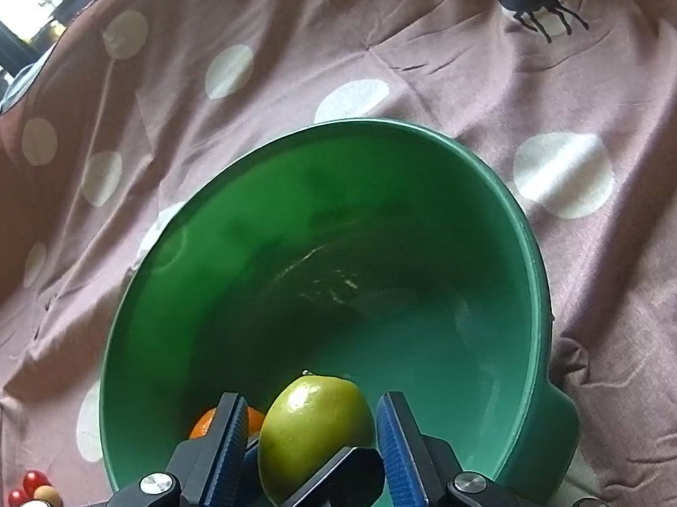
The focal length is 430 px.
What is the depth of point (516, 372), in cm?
14.7
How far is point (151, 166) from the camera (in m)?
0.414
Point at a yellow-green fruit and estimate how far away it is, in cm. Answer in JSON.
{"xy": [317, 429], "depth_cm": 11.5}
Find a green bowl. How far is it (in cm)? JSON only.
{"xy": [352, 123], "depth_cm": 18.1}
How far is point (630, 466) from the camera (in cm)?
12.6
